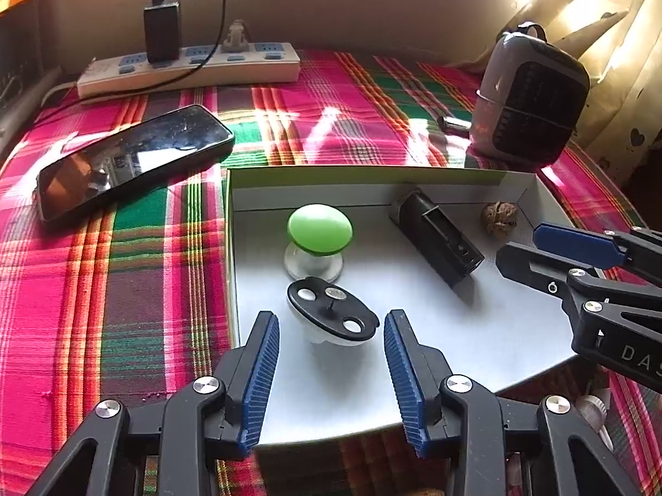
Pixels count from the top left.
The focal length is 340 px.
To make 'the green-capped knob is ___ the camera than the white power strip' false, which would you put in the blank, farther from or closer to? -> farther from
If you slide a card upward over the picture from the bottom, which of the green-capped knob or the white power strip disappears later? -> the white power strip
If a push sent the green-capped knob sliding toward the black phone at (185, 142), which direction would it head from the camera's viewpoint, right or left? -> left
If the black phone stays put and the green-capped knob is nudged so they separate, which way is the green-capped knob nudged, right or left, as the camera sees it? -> right
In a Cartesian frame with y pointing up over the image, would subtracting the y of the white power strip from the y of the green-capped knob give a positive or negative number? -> negative
